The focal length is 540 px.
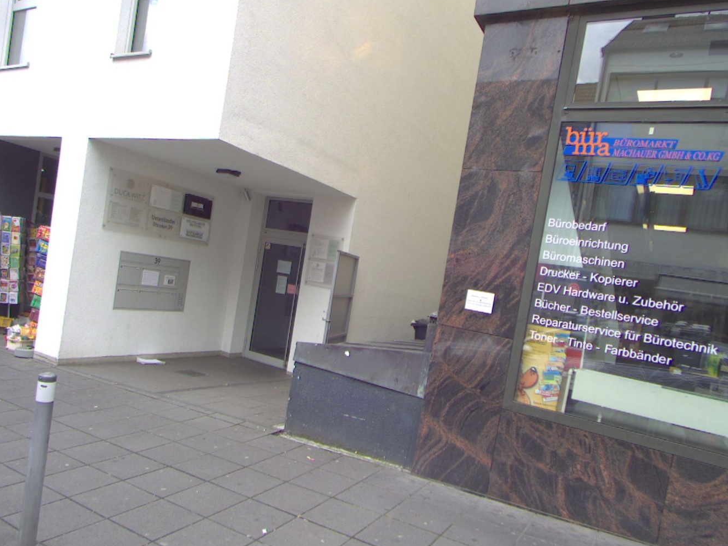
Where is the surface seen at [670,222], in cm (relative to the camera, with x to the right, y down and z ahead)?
(607, -94, 1119)

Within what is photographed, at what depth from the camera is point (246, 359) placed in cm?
960

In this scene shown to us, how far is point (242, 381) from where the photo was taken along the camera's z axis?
7587 mm

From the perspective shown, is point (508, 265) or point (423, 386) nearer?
point (508, 265)

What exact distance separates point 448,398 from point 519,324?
2.56ft

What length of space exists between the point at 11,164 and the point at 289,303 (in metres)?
5.52

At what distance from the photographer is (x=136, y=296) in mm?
7848

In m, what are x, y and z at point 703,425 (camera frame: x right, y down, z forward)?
(2.20, 0.96, 3.59)

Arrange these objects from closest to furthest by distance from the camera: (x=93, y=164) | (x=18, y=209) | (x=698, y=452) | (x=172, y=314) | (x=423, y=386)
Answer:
(x=698, y=452), (x=423, y=386), (x=93, y=164), (x=172, y=314), (x=18, y=209)

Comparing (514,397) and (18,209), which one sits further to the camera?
(18,209)

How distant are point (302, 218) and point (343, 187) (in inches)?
128

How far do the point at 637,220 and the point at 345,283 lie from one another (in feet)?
14.2

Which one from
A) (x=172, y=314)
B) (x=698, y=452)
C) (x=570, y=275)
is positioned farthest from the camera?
(x=172, y=314)

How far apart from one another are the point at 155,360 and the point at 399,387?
5119 millimetres

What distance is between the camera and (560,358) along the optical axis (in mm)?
4049

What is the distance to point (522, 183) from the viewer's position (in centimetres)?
415

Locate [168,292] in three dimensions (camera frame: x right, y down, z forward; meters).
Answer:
(-3.07, 0.29, 8.35)

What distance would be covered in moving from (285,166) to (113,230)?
8.62 ft

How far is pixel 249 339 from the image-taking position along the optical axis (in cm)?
971

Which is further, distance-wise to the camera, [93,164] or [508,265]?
[93,164]

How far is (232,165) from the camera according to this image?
24.0ft

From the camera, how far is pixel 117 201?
7397mm

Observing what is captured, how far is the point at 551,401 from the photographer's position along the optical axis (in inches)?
160
